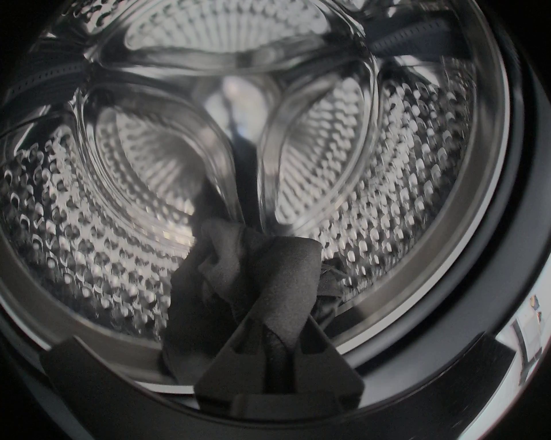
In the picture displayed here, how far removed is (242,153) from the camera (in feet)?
0.606

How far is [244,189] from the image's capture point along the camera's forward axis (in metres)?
0.220

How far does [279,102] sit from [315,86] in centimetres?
6.3

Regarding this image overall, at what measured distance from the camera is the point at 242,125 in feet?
0.533

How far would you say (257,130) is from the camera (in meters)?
0.172

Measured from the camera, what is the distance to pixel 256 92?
5.59 inches

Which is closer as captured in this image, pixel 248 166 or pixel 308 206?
pixel 248 166

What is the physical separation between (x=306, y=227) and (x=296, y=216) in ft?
0.101

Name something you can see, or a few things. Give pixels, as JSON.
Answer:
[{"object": "black cloth garment", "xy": [257, 275]}]

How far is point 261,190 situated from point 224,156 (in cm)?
7.5

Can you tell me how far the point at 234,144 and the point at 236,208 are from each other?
0.102 metres

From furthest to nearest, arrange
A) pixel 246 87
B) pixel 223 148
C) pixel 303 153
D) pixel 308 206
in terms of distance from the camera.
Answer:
pixel 308 206 > pixel 303 153 > pixel 223 148 > pixel 246 87

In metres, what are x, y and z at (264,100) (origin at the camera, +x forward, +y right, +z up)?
(0.151, -0.013, 0.146)

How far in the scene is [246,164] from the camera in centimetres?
19.5

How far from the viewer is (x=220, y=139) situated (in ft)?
0.546

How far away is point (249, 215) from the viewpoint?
0.828ft

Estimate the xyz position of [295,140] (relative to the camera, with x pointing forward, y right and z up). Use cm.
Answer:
(20.6, 3.0, 12.0)

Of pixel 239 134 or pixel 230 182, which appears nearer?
pixel 239 134
